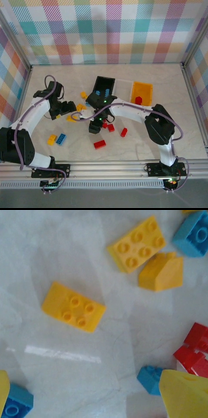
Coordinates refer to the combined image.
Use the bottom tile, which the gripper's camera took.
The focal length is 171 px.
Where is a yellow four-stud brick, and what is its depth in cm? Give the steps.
Pixel: (73, 307)
Opposite edges: (46, 295), (99, 321)
Size in pixels = √((99 - 46)² + (321 - 295)²) = 59 px
Actual size ≈ 6.1 cm
Depth = focal length × actual size / size in pixels = 171 × 6.1 / 59 = 17.7 cm
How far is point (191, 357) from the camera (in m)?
0.215
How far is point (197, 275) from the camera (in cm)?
20.7
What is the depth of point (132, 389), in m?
0.237
